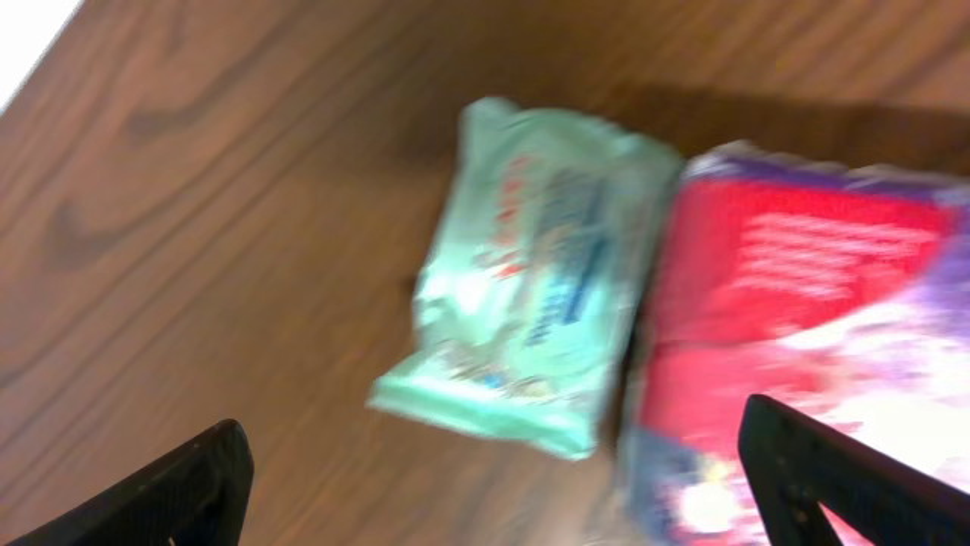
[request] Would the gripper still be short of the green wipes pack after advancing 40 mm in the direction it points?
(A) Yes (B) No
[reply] A
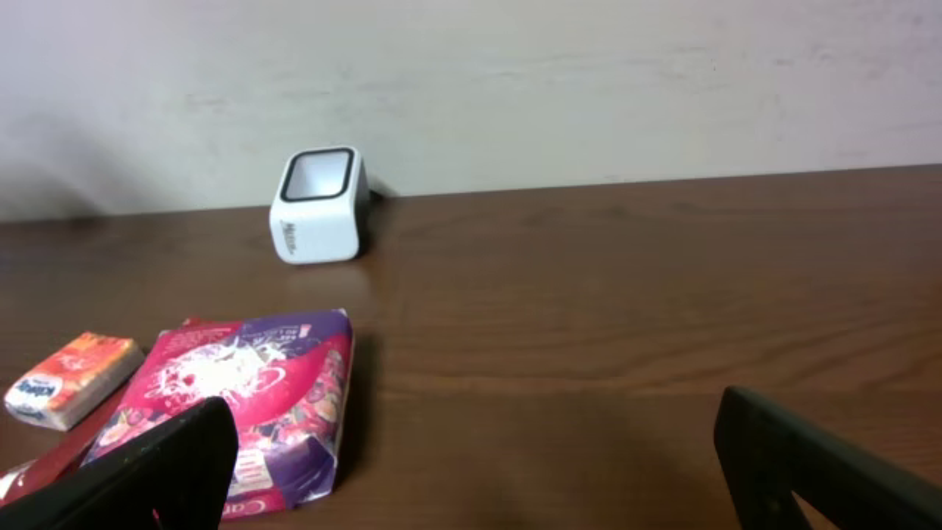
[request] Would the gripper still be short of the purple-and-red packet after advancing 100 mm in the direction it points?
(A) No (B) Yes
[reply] B
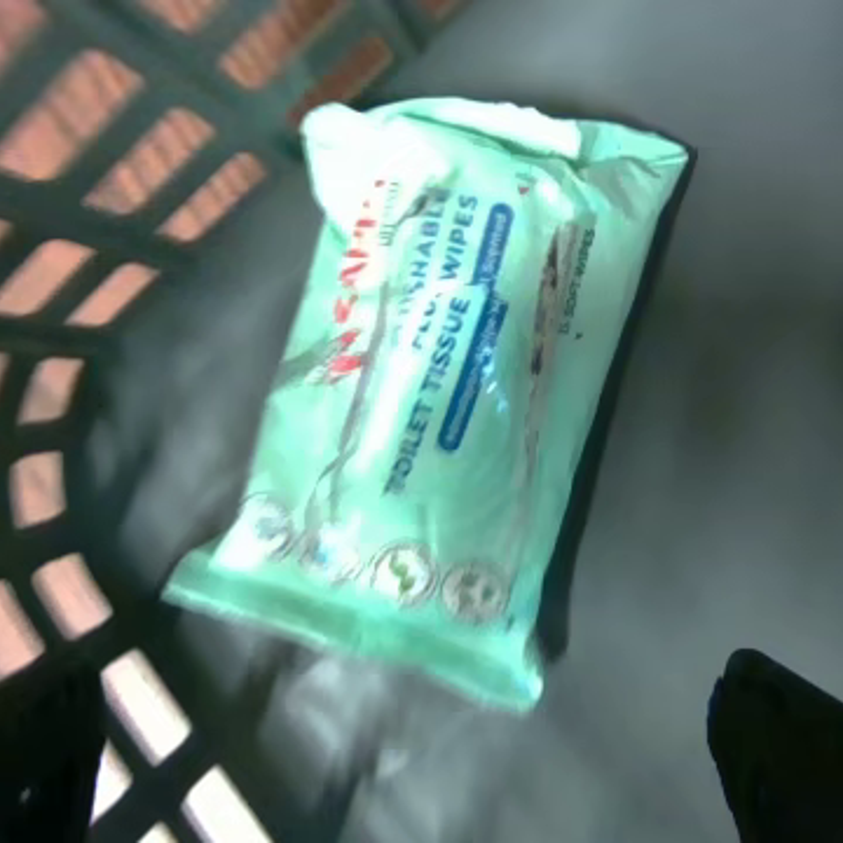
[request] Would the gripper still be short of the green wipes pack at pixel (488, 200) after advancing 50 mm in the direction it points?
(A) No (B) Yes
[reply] B
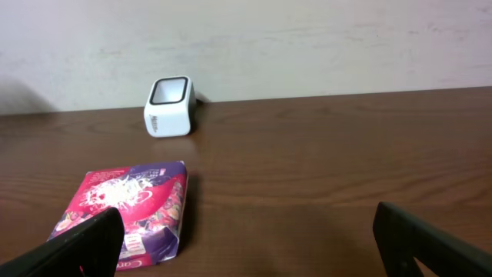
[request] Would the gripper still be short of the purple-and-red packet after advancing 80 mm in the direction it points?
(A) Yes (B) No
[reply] A
